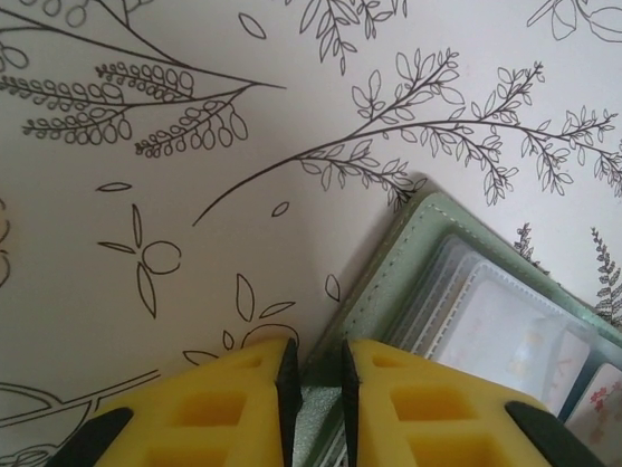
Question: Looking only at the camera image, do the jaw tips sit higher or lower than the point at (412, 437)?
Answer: Higher

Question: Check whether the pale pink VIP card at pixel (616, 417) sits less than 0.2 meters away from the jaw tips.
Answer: Yes

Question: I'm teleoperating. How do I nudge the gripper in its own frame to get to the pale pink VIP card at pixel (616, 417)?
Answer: Right: 0.092 meters, down: 0.045 meters and forward: 0.020 meters

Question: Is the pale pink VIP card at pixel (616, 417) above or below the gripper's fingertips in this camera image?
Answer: Below

